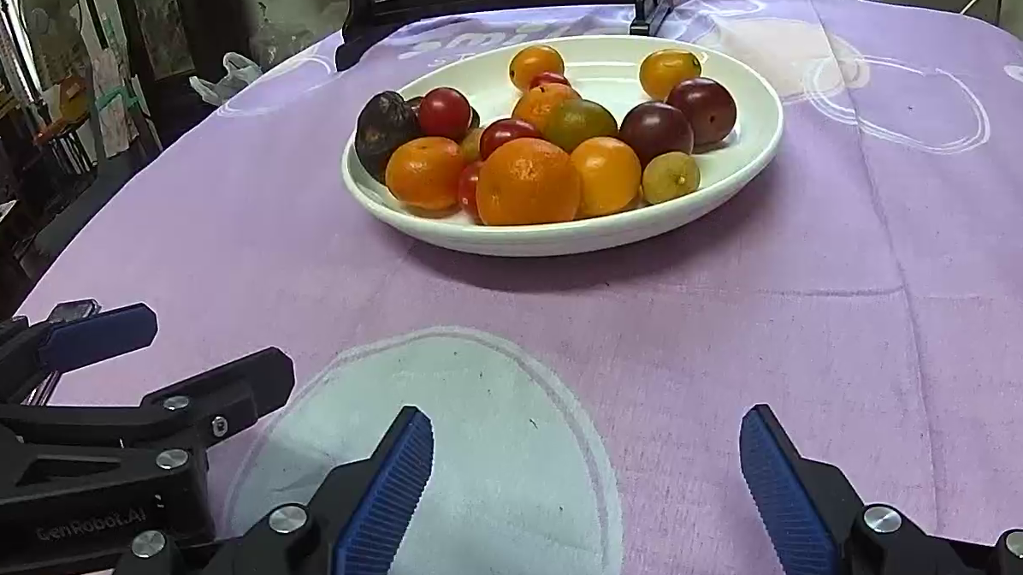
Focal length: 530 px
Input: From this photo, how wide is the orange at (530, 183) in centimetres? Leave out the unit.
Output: 4.2
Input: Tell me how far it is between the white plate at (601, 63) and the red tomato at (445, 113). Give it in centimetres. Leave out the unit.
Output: 15.7
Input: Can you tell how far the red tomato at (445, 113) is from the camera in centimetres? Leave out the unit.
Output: 26.8
